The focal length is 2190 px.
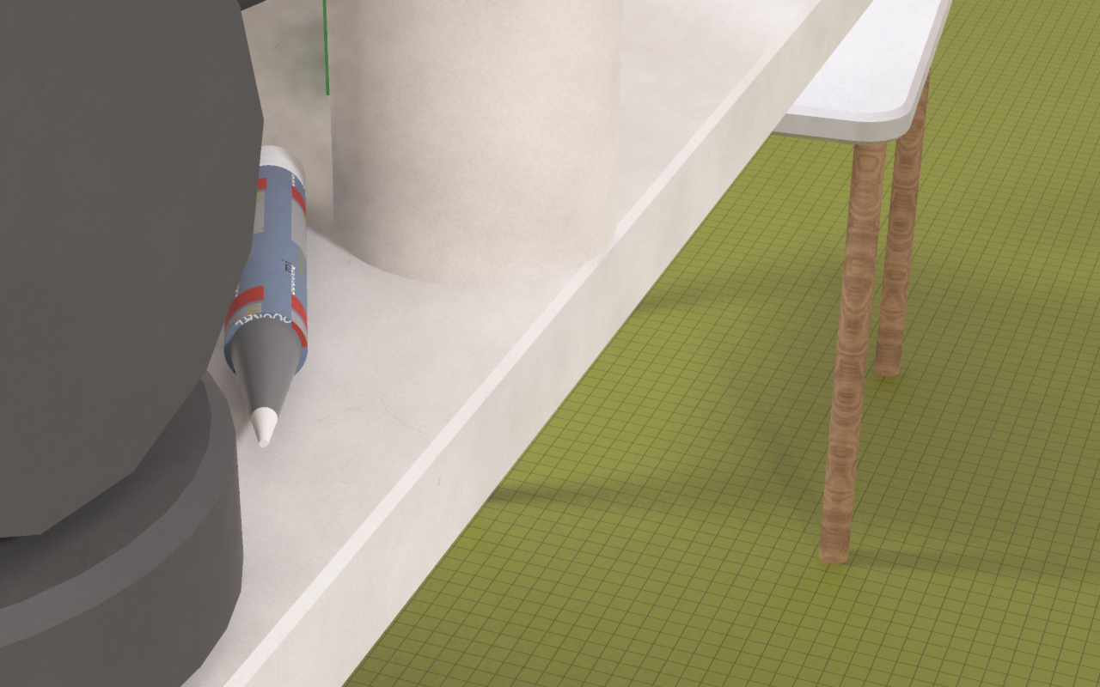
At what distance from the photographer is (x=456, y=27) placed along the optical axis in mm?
486

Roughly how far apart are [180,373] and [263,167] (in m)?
0.17

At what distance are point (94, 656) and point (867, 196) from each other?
1589mm

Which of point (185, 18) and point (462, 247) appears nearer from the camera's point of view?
point (185, 18)

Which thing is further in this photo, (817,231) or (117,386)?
(817,231)

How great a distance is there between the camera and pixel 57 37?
0.32m

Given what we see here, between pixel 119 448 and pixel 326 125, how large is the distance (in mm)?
252

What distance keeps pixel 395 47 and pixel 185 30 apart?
0.15 meters

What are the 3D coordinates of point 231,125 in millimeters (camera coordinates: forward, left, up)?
(364, 53, 36)

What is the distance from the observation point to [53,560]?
1.153ft

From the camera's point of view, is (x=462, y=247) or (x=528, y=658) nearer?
(x=462, y=247)

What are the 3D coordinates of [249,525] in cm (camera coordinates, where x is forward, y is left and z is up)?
(42.5, 5.8, -3.5)

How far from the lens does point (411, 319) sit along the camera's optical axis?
501 mm

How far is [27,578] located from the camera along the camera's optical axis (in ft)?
1.14

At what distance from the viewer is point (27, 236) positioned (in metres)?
0.33

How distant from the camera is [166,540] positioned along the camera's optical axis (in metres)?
0.36

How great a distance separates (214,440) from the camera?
1.267 ft

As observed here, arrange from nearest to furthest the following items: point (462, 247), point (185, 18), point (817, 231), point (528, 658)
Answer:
point (185, 18) → point (462, 247) → point (528, 658) → point (817, 231)

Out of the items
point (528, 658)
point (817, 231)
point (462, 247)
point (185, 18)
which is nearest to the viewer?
point (185, 18)

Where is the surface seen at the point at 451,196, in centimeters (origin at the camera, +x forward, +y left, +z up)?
(50.5, 2.3, 3.4)

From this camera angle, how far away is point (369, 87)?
50.2 centimetres

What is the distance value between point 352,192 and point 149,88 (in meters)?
0.18

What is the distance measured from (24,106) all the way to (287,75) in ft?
1.04
